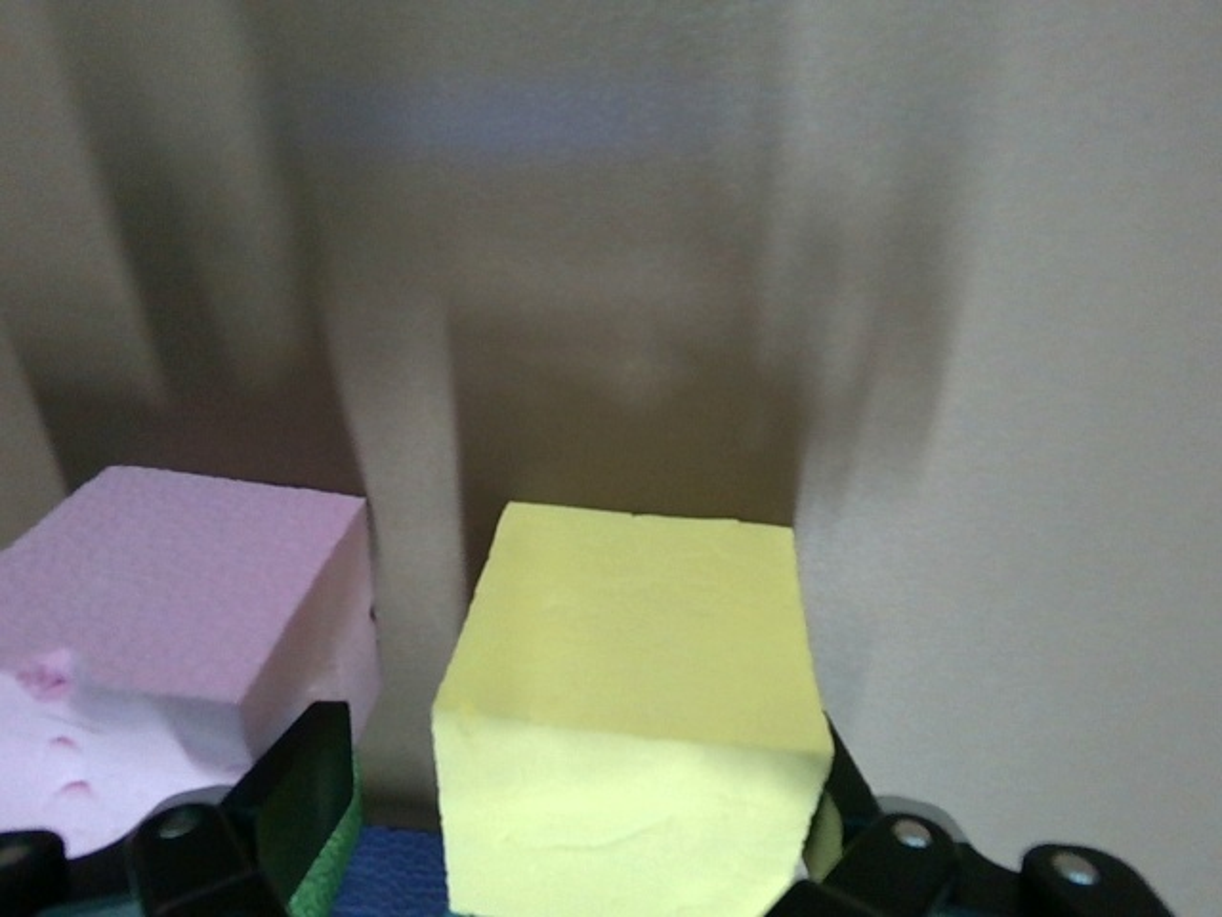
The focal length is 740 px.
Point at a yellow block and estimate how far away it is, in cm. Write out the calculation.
Location: (631, 717)
Edge pixels: (432, 709), (821, 709)
Apparent span = 821 - 432 = 389 px
Actual span ≈ 6.2 cm
Depth = focal length · actual span / apparent span = 740 · 6.2 / 389 = 11.8 cm
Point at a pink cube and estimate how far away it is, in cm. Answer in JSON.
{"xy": [182, 619], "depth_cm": 13.3}
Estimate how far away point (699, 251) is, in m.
0.133
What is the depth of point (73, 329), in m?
0.150
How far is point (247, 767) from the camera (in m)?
0.125
